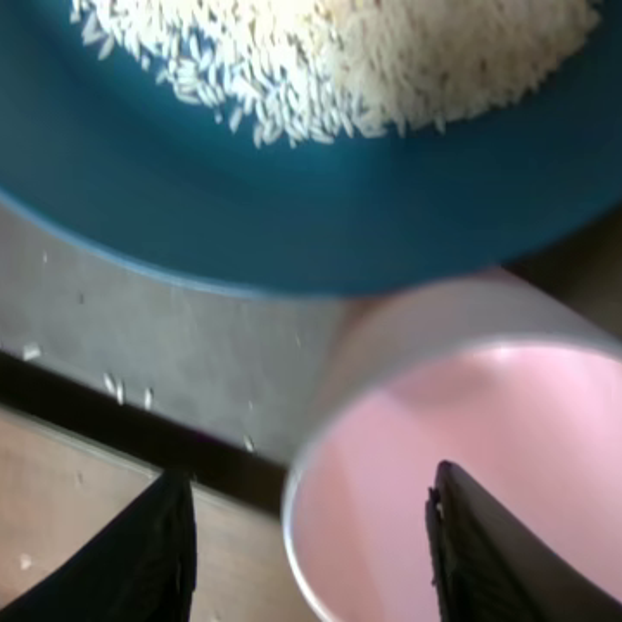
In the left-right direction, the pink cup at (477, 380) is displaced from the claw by 5 centimetres right.
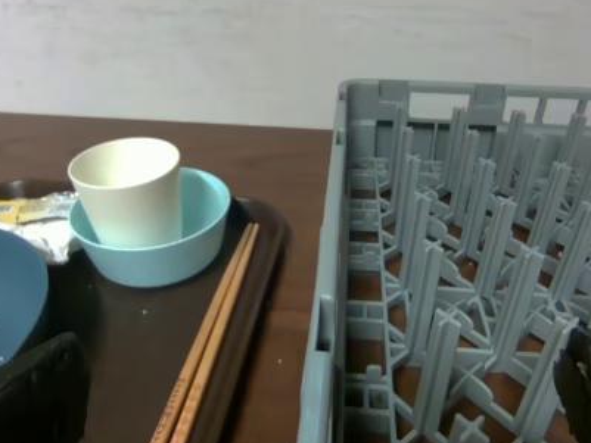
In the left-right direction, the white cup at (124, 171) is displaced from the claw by 15 centimetres left.
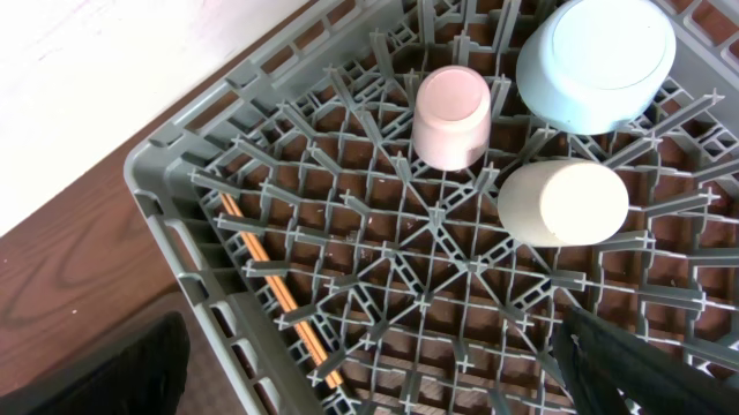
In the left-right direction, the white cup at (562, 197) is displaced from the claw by 13 centimetres right.
